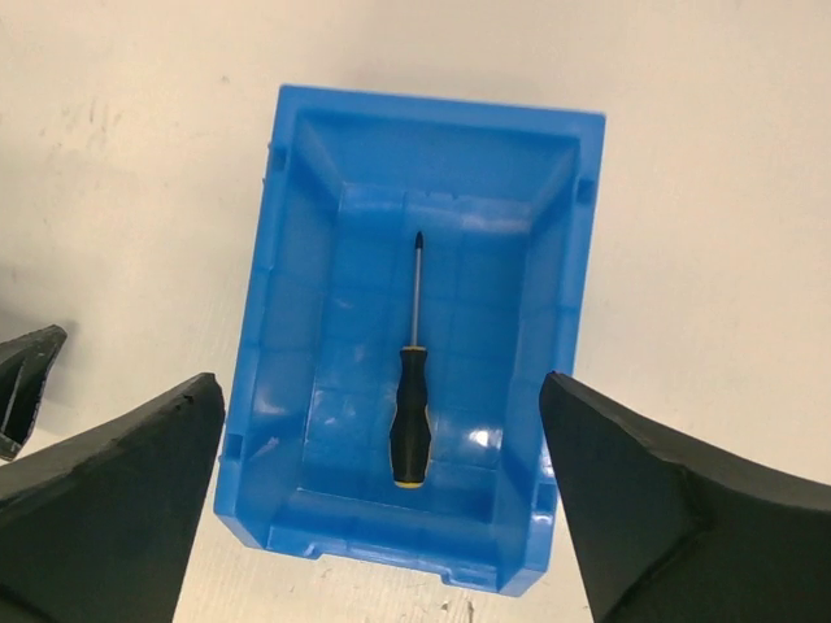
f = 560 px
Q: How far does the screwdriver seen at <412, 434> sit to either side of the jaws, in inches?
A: 0.6 to the right
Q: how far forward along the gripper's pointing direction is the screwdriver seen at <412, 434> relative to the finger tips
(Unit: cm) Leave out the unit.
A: 7.7
